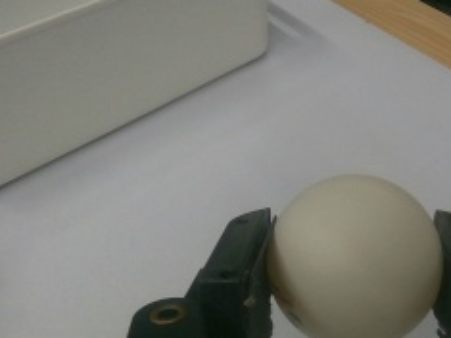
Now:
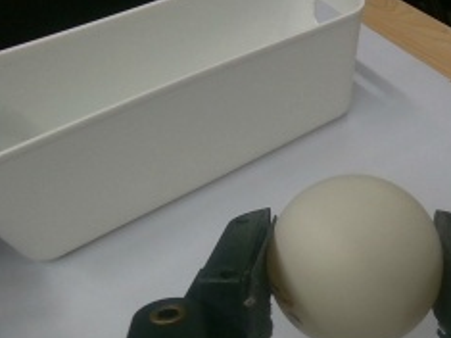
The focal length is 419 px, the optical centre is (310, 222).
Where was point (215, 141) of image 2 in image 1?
[131, 77]
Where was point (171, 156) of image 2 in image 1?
[87, 92]
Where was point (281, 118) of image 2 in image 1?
[197, 56]
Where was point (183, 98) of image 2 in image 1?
[89, 30]
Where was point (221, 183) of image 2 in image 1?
[145, 123]
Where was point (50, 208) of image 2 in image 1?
out of view
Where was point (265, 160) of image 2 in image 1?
[188, 101]
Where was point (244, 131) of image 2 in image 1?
[160, 68]
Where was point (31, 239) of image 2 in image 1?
out of view
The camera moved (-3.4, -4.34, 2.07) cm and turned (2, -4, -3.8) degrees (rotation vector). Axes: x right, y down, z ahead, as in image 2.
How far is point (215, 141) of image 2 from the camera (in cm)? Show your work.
Match in image 1: (131, 77)
Lens distortion: small
With the camera's turn undone = (131, 77) rotated by (-2, 4, 3.8) degrees = (175, 87)
Disparity in y = 87 - 141 = -54 px
Pixels from centre = 87 - 222 = -135 px
Depth = (focal length × move down - pixels from centre × move ahead) / disparity = (419 × (-4.34) - (-135) × 2.07) / (-54) = (-1818.46 - (-279.45)) / (-54) = -1539.01 / (-54) = 28.5 cm
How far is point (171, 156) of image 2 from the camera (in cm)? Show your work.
Match in image 1: (87, 92)
Lens distortion: small
With the camera's turn undone = (87, 92) rotated by (-2, 4, 3.8) degrees = (133, 99)
Disparity in y = 99 - 156 = -57 px
Pixels from centre = 99 - 222 = -123 px
Depth = (focal length × move down - pixels from centre × move ahead) / disparity = (419 × (-4.34) - (-123) × 2.07) / (-57) = (-1818.46 - (-254.61)) / (-57) = -1563.85 / (-57) = 27.4 cm
